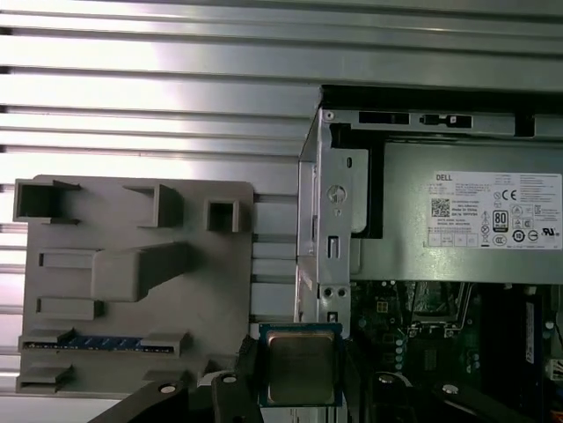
Input: Which of these two is further from the camera: the cpu at (300, 367), the fixture plate at (133, 274)?
Output: the fixture plate
Input: Depth reading at the surface at (485, 17)?
Output: 36.0 centimetres
Input: distance from camera to the surface at (332, 397)?
Output: 14.7 centimetres
Input: Quick one: depth of the surface at (118, 251)?
Output: 20.2 centimetres
Input: Give me the range from the camera to the surface at (101, 361).
Output: 33.3 centimetres
Input: Is the surface at (541, 181) less than 10 centimetres out from the lens? (Y/N)
Output: N
Input: From this vantage point, how far off is the surface at (184, 241)?
Output: 33.9 centimetres
Input: Along the viewing direction, how far away is the surface at (118, 189)?
Output: 33.9 centimetres
